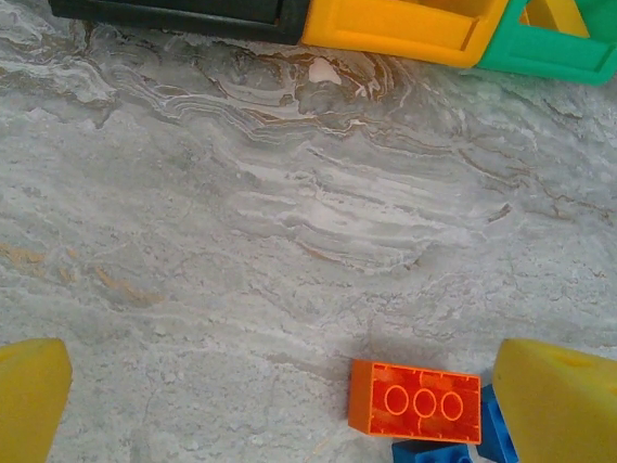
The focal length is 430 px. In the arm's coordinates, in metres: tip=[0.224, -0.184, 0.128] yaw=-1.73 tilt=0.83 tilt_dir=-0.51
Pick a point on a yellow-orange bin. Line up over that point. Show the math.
Yellow-orange bin: pixel (441, 24)
Going straight down, the gripper lands at: (194, 352)
Error right in the picture ≈ 0.124 m
Error up in the picture ≈ 0.179 m
Picture right, in the arm's axes = (cos(yaw), sin(yaw)) = (cos(-1.73), sin(-1.73)) = (-0.159, -0.987)
Picture up, in the arm's axes = (-sin(yaw), cos(yaw)) = (0.987, -0.159)
Move = error right · picture right + error up · picture up = 0.124 · (-0.159, -0.987) + 0.179 · (0.987, -0.159) = (0.157, -0.151) m
New position = tip + move = (0.224, -0.184) + (0.157, -0.151) = (0.381, -0.335) m
Length of the move = √(0.157² + (-0.151)²) = 0.218 m
Lined up before the move (within 0.02 m)? 0.218 ≥ 0.02, so no
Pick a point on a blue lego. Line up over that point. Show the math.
Blue lego: pixel (492, 441)
Going straight down, the gripper lands at: (194, 352)
Error right in the picture ≈ 0.154 m
Error up in the picture ≈ -0.046 m
Picture right, in the arm's axes = (cos(yaw), sin(yaw)) = (cos(-1.73), sin(-1.73)) = (-0.159, -0.987)
Picture up, in the arm's axes = (-sin(yaw), cos(yaw)) = (0.987, -0.159)
Move = error right · picture right + error up · picture up = 0.154 · (-0.159, -0.987) + (-0.046) · (0.987, -0.159) = (-0.070, -0.145) m
New position = tip + move = (0.224, -0.184) + (-0.070, -0.145) = (0.154, -0.329) m
Length of the move = √((-0.070)² + (-0.145)²) = 0.161 m
Lined up before the move (within 0.02 m)? 0.161 ≥ 0.02, so no
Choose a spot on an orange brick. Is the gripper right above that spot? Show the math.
Orange brick: pixel (396, 400)
Going straight down, the gripper lands at: (194, 352)
Error right in the picture ≈ 0.095 m
Error up in the picture ≈ -0.022 m
Picture right, in the arm's axes = (cos(yaw), sin(yaw)) = (cos(-1.73), sin(-1.73)) = (-0.159, -0.987)
Picture up, in the arm's axes = (-sin(yaw), cos(yaw)) = (0.987, -0.159)
Move = error right · picture right + error up · picture up = 0.095 · (-0.159, -0.987) + (-0.022) · (0.987, -0.159) = (-0.037, -0.090) m
New position = tip + move = (0.224, -0.184) + (-0.037, -0.090) = (0.187, -0.274) m
Length of the move = √((-0.037)² + (-0.090)²) = 0.097 m
Lined up (within 0.02 m)? 0.097 ≥ 0.02, so no
